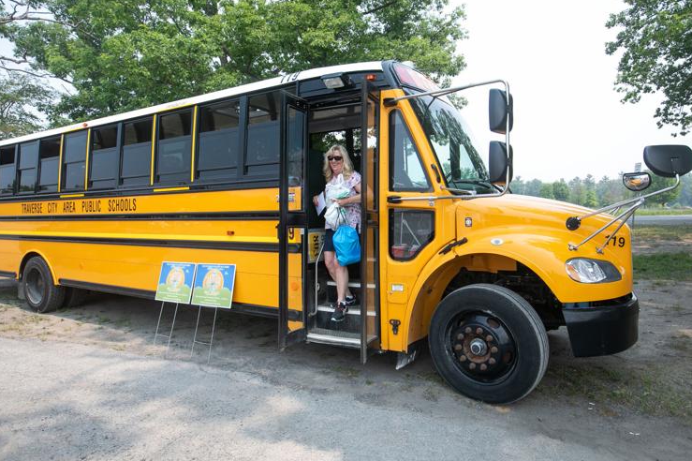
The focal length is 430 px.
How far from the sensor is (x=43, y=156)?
676 cm

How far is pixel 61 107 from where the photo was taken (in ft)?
63.3

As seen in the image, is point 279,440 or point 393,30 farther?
point 393,30

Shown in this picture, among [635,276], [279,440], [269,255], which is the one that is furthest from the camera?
[635,276]

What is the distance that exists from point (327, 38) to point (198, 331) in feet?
28.8

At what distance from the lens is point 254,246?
4460mm

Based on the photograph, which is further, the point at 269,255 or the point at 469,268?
the point at 269,255

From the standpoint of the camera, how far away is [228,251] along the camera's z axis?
469 centimetres

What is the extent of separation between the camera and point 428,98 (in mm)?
3917

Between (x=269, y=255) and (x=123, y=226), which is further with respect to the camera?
(x=123, y=226)

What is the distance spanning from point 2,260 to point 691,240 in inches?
753

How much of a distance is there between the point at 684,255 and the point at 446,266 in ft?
34.1

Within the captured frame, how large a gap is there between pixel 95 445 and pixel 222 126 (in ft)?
10.4

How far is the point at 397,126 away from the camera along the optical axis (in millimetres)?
3711

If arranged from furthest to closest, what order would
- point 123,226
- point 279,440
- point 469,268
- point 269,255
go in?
point 123,226
point 269,255
point 469,268
point 279,440

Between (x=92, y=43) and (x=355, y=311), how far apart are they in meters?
18.9

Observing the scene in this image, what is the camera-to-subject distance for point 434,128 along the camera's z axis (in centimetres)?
380

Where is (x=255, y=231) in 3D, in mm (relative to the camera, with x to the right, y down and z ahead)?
(-928, 14, 4445)

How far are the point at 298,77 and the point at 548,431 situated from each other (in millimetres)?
3617

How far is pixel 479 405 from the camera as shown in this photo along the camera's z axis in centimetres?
337

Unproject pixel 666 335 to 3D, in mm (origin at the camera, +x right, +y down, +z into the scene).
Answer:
(3715, 1221, 5031)

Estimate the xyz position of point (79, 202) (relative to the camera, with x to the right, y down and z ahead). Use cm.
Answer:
(-377, -39, 615)

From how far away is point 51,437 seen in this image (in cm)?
300
